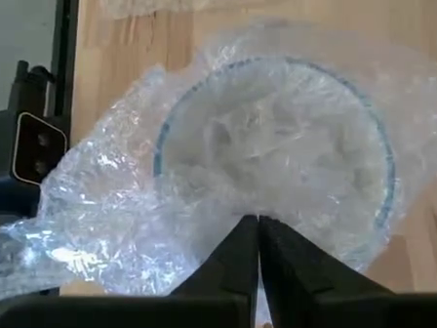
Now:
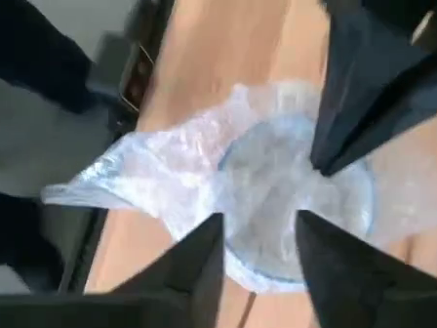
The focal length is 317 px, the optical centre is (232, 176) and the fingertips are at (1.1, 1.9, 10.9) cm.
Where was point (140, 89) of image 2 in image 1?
[49, 163]
